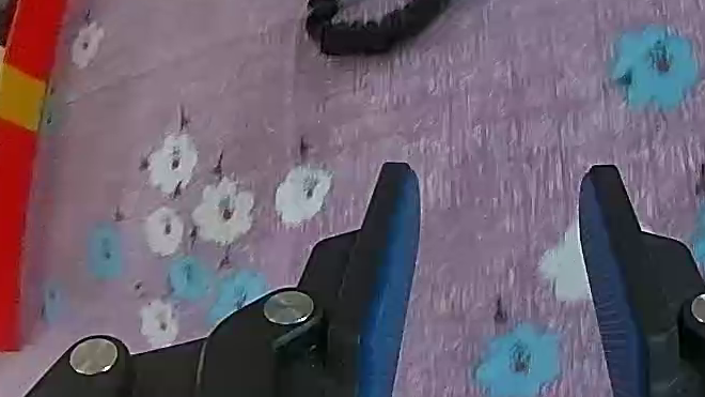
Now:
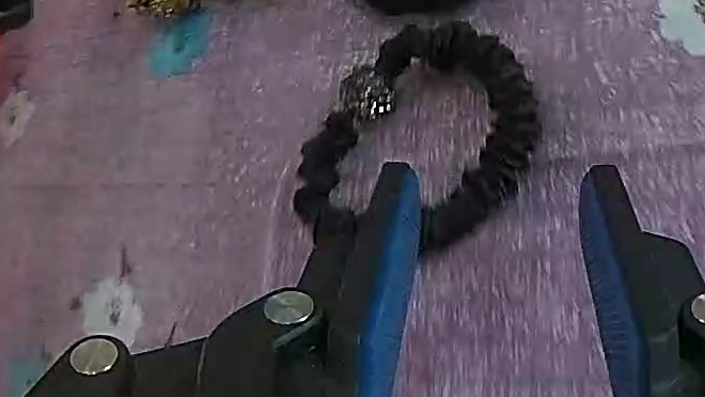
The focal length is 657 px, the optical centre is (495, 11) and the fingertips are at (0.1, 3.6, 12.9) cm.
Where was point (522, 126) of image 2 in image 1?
out of view
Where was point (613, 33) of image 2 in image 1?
out of view
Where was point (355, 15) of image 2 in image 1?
out of view
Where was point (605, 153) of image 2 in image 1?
out of view
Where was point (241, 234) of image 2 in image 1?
[271, 69]
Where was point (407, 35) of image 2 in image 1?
out of view
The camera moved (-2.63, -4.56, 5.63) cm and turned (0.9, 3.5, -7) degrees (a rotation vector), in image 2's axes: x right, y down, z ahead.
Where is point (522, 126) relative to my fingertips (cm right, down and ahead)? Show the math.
Same point in image 1: out of view, so can't triangulate
Estimated depth ≈ 14.1 cm
Right of the camera = (x - centre x) * depth / focal length = (522 - 495) * 14.1 / 657 = 0.6 cm
Down from the camera = (y - centre y) * depth / focal length = (126 - 11) * 14.1 / 657 = 2.5 cm
Offset = (right, down, depth) - fingertips = (0.6, 2.5, 14.1) - (0.1, 3.6, 12.9) = (0.5, -1.1, 1.2) cm
Between the fingers? maybe
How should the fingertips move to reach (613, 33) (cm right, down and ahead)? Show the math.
Same point in image 1: out of view, so can't triangulate
Estimated depth ≈ 15.1 cm
Right of the camera = (x - centre x) * depth / focal length = (613 - 495) * 15.1 / 657 = 2.7 cm
Down from the camera = (y - centre y) * depth / focal length = (33 - 11) * 15.1 / 657 = 0.5 cm
Offset = (right, down, depth) - fingertips = (2.7, 0.5, 15.1) - (0.1, 3.6, 12.9) = (2.6, -3.1, 2.2) cm
Between the fingers? no
